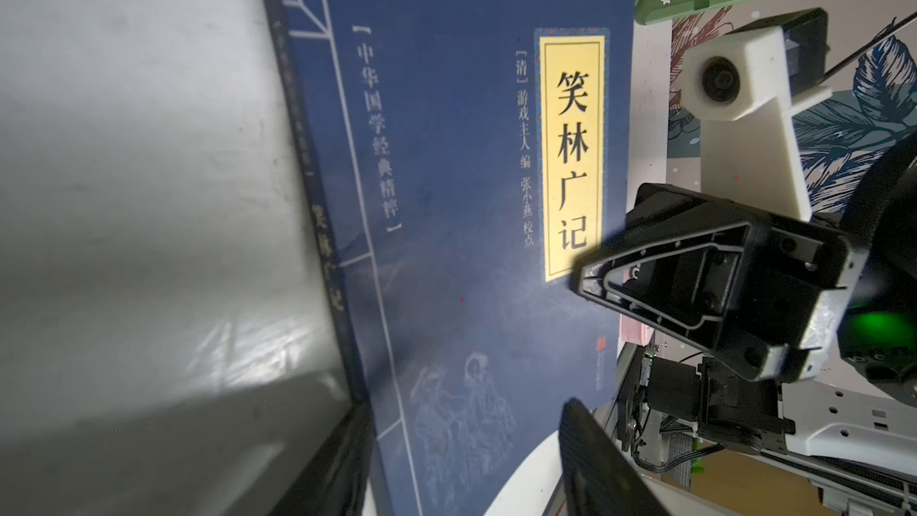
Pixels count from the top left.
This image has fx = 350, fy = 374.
### in the photo, which way should the gripper shift sideways to get out of the way of the yellow label?
[A] left [B] right
[A]

### Given a maximum fingertip travel of 8in, is the navy book within reach of the gripper?
[A] Yes [B] No
[A]

